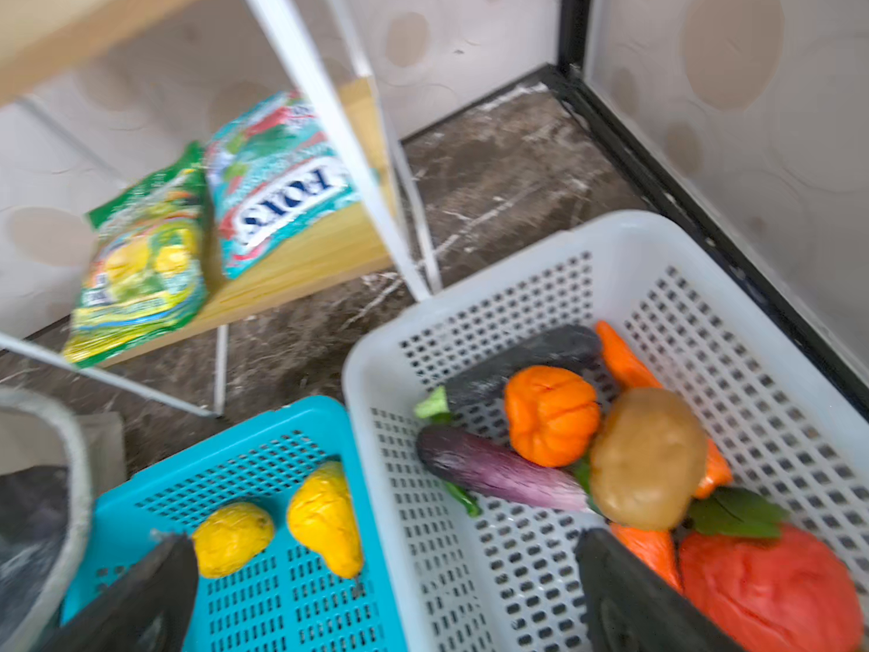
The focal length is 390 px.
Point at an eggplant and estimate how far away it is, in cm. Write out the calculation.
Pixel: (564, 347)
Edges: (427, 397), (599, 338)
Apparent span = sqrt((599 - 427)^2 + (397 - 338)^2) = 182 px
Actual span ≈ 15.0 cm
Distance = focal length * actual span / apparent span = 390 * 15.0 / 182 = 32.1 cm
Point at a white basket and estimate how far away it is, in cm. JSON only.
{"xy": [490, 602], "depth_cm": 30.0}
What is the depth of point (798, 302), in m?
0.367
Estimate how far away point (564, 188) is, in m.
0.439
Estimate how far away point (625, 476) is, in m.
0.245
